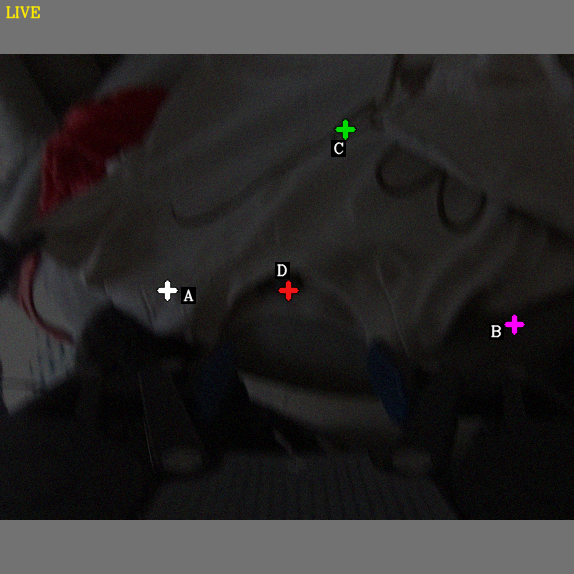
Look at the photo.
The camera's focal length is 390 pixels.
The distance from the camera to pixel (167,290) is 11 in.
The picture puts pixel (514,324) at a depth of 7 in.
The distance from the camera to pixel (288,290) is 9 in.
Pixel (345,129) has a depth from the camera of 10 in.
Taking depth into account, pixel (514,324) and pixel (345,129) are 7 in apart.
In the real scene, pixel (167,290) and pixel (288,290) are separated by 4 in, point to point.
